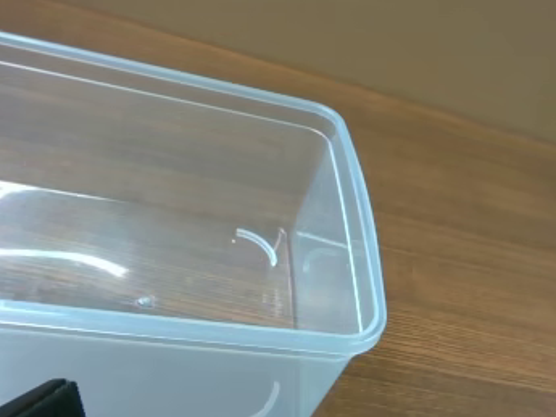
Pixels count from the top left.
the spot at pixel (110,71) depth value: 30.4 centimeters
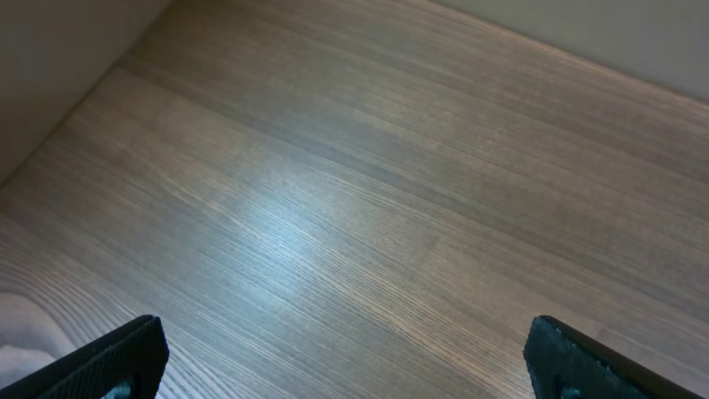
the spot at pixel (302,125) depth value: 44.7 centimeters
